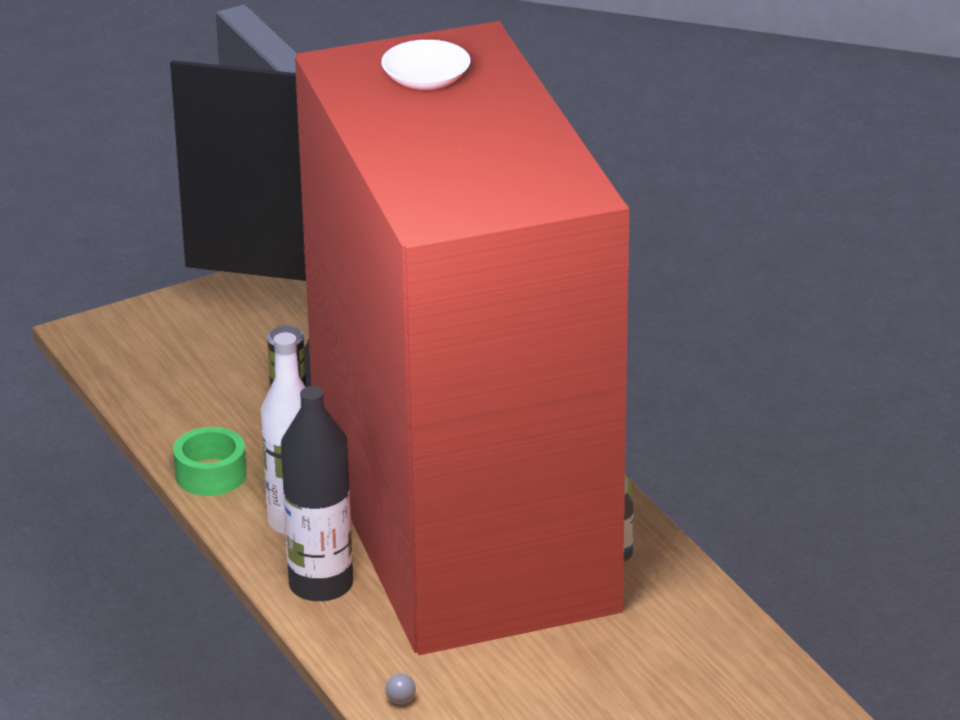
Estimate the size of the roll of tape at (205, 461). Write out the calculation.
Real span ≈ 9.9 cm
Opposite edges: (174, 463), (245, 459)
Span in pixels = √((245 − 174)² + (463 − 459)²) = 71 px
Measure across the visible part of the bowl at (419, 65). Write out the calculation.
Real span ≈ 11.3 cm
Opposite edges: (382, 65), (468, 65)
Span in pixels = 468 − 382 = 86 px
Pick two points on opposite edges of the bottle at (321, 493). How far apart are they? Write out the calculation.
Real span ≈ 8.7 cm
Opposite edges: (283, 495), (349, 492)
Span in pixels = √((349 − 283)² + (495 − 492)²) = 66 px
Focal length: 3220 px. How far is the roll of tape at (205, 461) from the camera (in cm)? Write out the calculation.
Depth = focal length × real span ÷ span in pixels = 3220 × 9.9 ÷ 71 = 449.0 cm
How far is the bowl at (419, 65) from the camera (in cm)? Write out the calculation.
Depth = focal length × real span ÷ span in pixels = 3220 × 11.3 ÷ 86 = 423.1 cm
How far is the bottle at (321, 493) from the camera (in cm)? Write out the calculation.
Depth = focal length × real span ÷ span in pixels = 3220 × 8.7 ÷ 66 = 424.5 cm
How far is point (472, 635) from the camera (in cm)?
424.2
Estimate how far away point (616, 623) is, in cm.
428.3
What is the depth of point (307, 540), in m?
4.27
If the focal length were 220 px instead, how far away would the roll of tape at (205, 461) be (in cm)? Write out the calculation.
Depth = focal length × real span ÷ span in pixels = 220 × 9.9 ÷ 71 = 30.7 cm
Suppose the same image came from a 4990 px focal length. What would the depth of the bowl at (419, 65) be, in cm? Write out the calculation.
Depth = focal length × real span ÷ span in pixels = 4990 × 11.3 ÷ 86 = 655.7 cm
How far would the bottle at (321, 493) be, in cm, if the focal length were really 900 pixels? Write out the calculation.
Depth = focal length × real span ÷ span in pixels = 900 × 8.7 ÷ 66 = 118.6 cm
